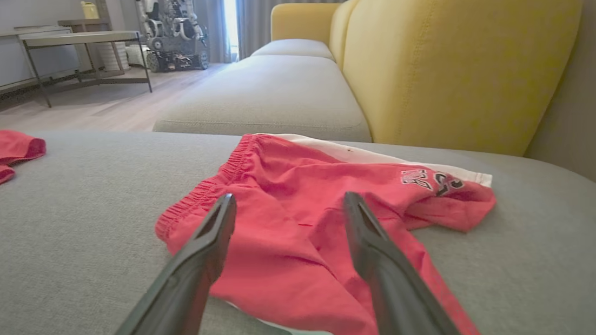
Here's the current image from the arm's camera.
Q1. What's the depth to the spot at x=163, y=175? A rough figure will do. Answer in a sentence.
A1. The range from the camera to the spot at x=163, y=175 is 32 centimeters.

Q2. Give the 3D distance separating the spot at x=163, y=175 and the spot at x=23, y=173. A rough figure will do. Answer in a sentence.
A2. Between the spot at x=163, y=175 and the spot at x=23, y=173, the distance is 19 centimeters.

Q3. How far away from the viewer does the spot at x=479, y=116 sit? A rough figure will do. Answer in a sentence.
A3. The distance between the lens and the spot at x=479, y=116 is 55 centimeters.

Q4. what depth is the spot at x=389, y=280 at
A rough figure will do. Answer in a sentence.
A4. The camera sees the spot at x=389, y=280 at a depth of 7 centimeters.

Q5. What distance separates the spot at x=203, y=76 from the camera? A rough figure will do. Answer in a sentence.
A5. Along the camera's viewing axis, the spot at x=203, y=76 is 283 centimeters out.

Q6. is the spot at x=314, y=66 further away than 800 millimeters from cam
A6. Yes

